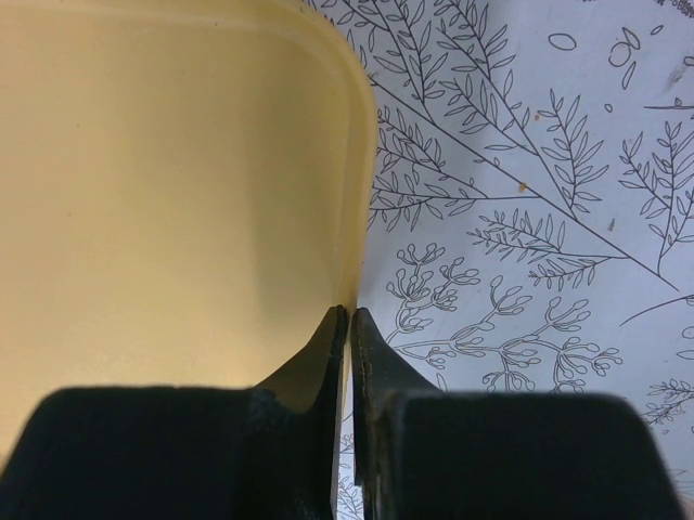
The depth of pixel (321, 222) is 14 centimeters.
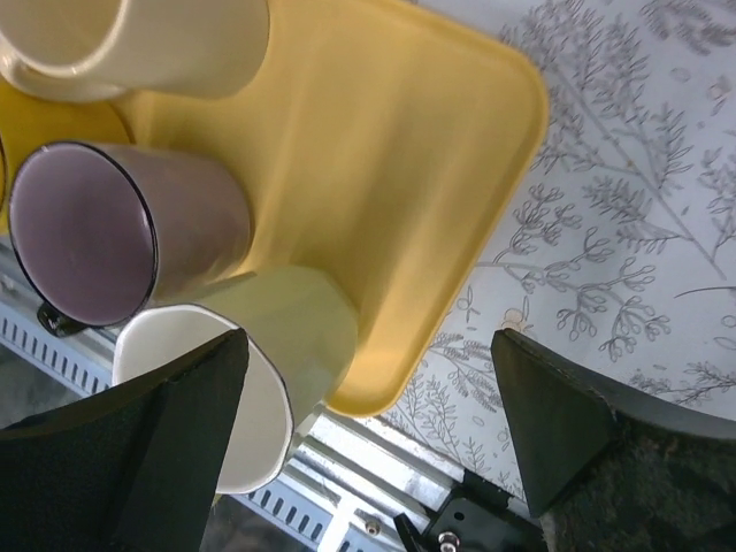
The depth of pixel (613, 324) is 23 centimeters.
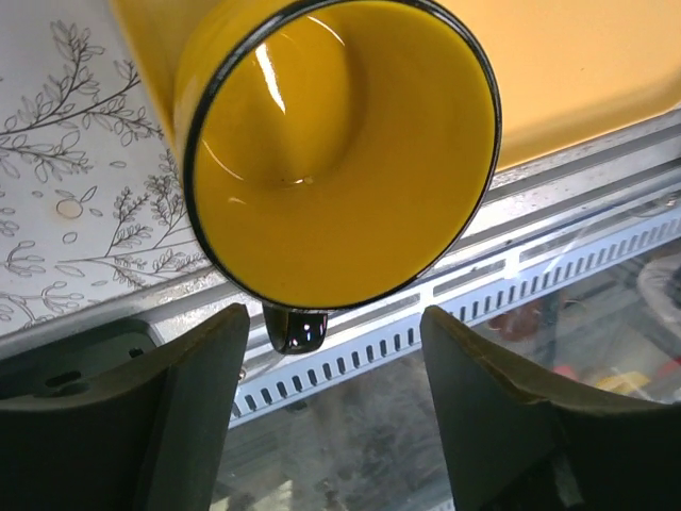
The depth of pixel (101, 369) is 21 centimeters.
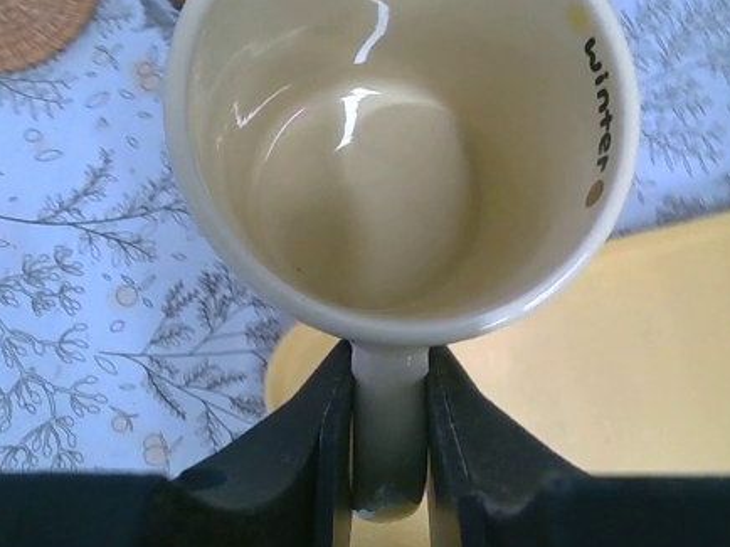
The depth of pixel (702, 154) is 28 centimeters.
